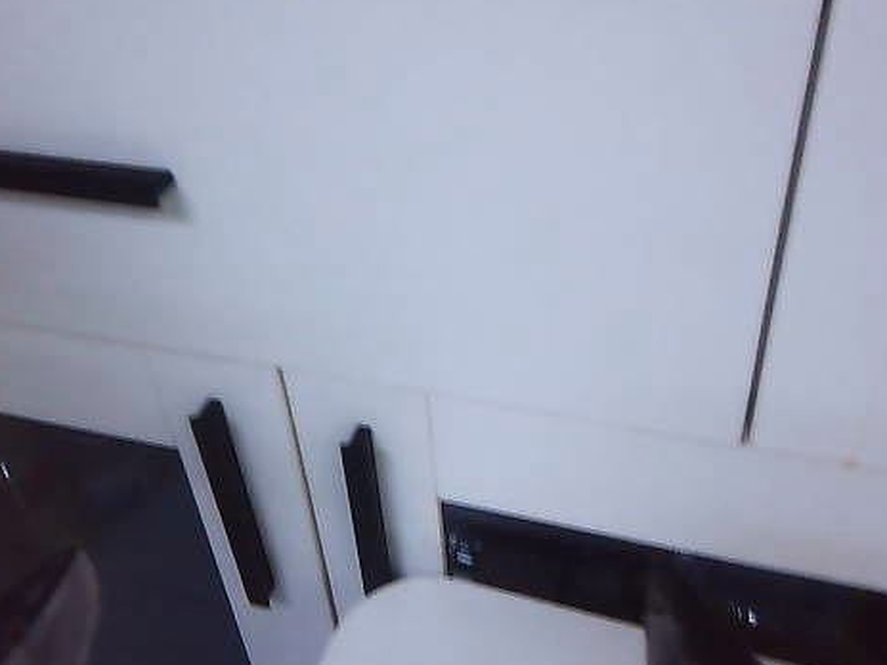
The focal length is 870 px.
Question: If the gripper moves 10 centimetres in the direction it points, is it still short of the drawer handle at (90, 180), or not? (yes/no)
Answer: Yes.

Question: If you want to line up with the drawer handle at (90, 180), is it a left or a right move? Tell me briefly.
Answer: Left, I think.

